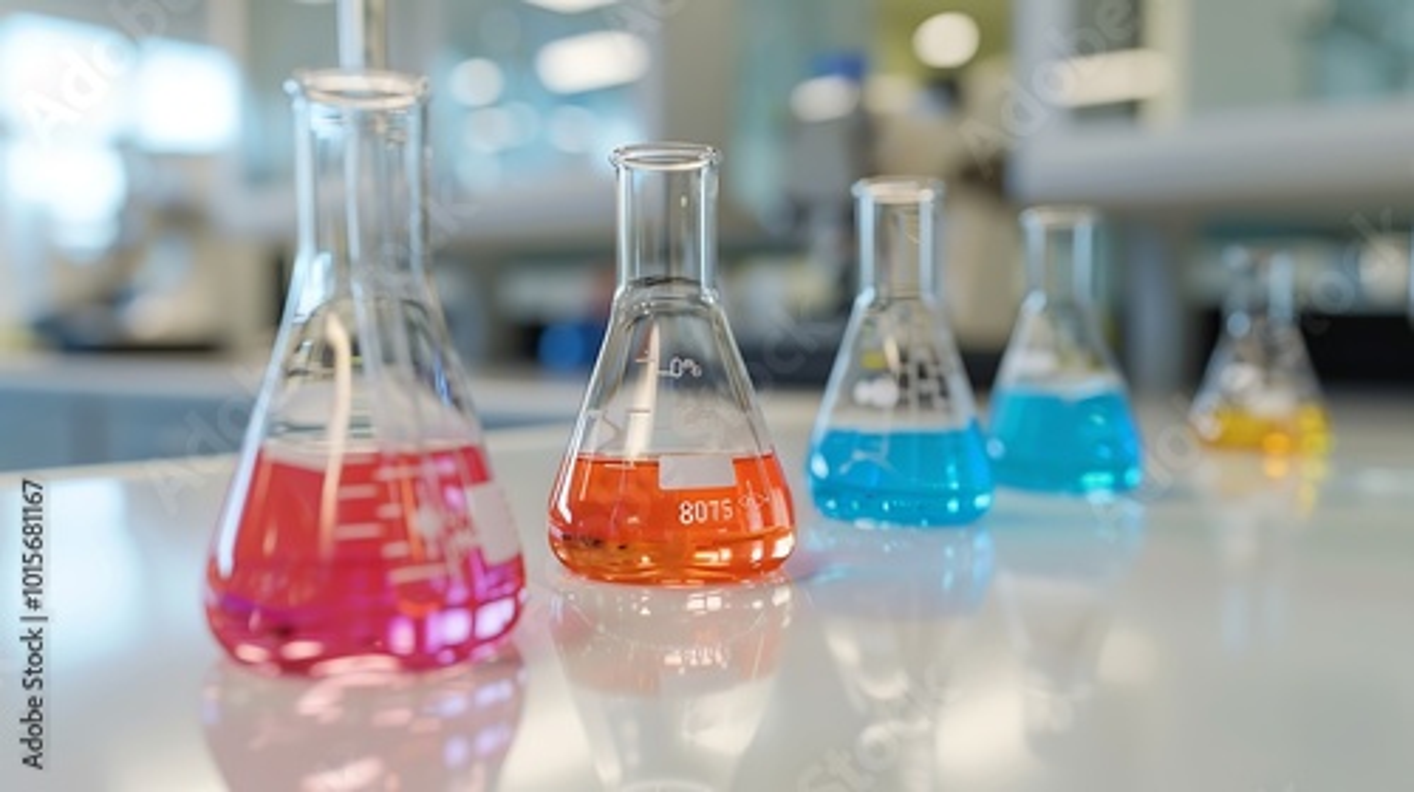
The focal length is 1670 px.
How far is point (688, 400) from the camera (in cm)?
53.1
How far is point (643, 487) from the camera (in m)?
0.506
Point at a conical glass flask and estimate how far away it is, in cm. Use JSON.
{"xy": [360, 428], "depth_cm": 43.6}
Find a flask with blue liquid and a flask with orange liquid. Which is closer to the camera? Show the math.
Flask with blue liquid: pixel (897, 383), depth ≈ 62.8 cm
Flask with orange liquid: pixel (668, 405), depth ≈ 52.7 cm
Depths: 52.7 < 62.8
Answer: flask with orange liquid
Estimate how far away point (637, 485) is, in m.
0.508
